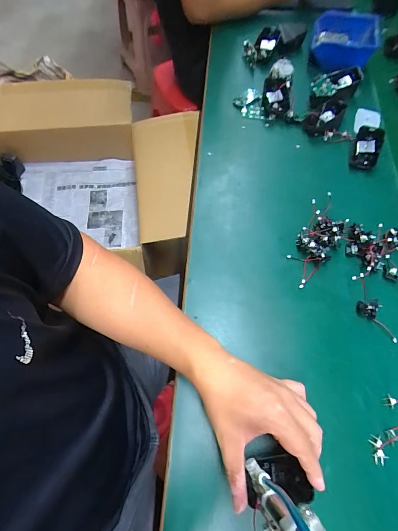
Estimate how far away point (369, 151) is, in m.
0.499
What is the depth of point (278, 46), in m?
0.574
